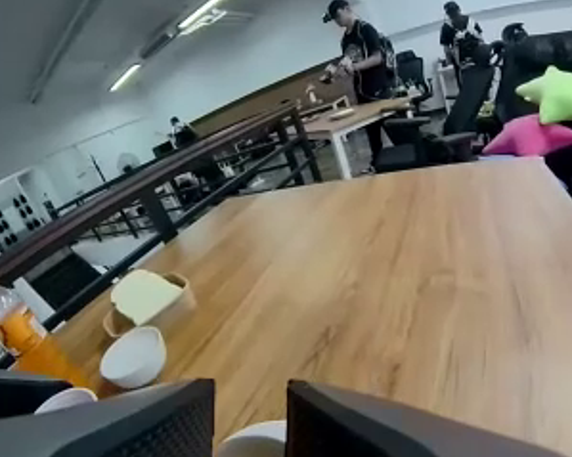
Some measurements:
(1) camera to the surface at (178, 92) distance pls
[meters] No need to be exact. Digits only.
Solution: 5.8
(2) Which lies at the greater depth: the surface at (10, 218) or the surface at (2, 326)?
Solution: surface at (10, 218)
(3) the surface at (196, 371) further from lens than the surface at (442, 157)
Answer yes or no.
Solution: no
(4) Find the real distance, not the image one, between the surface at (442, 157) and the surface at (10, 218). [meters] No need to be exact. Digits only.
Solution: 8.2
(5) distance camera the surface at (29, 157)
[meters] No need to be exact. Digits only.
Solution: 4.4
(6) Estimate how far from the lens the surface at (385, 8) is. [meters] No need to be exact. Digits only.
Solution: 4.0
